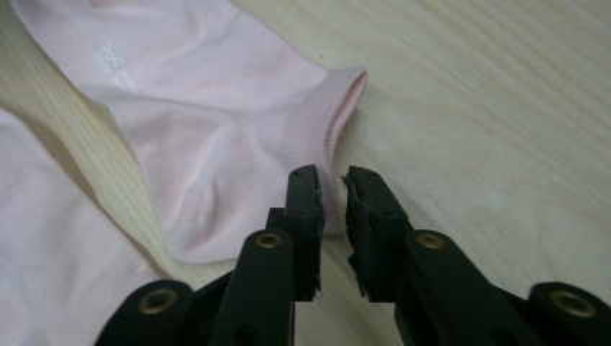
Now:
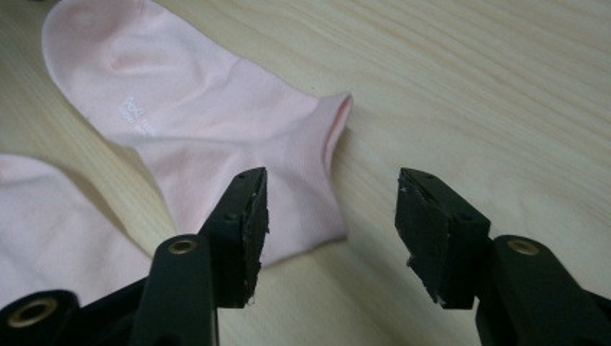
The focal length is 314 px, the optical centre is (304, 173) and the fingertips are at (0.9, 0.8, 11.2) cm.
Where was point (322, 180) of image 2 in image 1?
[323, 167]
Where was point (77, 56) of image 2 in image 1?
out of view
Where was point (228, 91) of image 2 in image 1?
[224, 49]
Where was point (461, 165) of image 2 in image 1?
[479, 166]
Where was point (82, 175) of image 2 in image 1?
[50, 128]
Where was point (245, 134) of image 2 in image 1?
[239, 103]
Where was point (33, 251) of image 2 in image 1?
out of view
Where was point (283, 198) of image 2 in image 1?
[275, 182]
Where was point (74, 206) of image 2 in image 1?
[35, 165]
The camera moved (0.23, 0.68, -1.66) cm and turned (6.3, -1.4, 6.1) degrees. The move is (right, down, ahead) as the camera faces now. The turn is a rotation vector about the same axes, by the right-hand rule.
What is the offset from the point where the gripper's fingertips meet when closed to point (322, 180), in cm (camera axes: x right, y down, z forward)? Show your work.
In image 1: (323, 167)
Lens distortion: small
With the camera's turn undone = (323, 167) rotated by (-6.3, 1.4, -6.1) degrees = (332, 199)
Disparity in y = 199 - 180 = 19 px
Pixels from centre = 199 - 173 = 26 px
Depth = (focal length * move down - pixels from centre * move ahead) / disparity = (314 * 0.68 - 26 * (-1.66)) / 19 = (213.52 - (-43.16)) / 19 = 256.68 / 19 = 13.5 cm
Right of the camera = (x - centre x) * depth / focal length = (322 - 304) * 13.5 / 314 = 0.8 cm
Down from the camera = (y - centre y) * depth / focal length = (180 - 173) * 13.5 / 314 = 0.3 cm
From the fingertips = (right, down, depth) - fingertips = (0.8, 0.3, 13.5) - (0.9, 0.8, 11.2) = (-0.1, -0.5, 2.3) cm
Is that point where the fingertips would close? no
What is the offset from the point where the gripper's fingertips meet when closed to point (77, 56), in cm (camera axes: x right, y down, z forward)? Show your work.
In image 1: out of view, so can't triangulate
Depth ≈ 18.0 cm
Right of the camera ≈ -13.2 cm
Down from the camera ≈ -6.8 cm
From the fingertips = (right, down, depth) - fingertips = (-13.2, -6.8, 18.0) - (0.9, 0.8, 11.2) = (-14.1, -7.6, 6.8) cm
Is that point where the fingertips would close? no
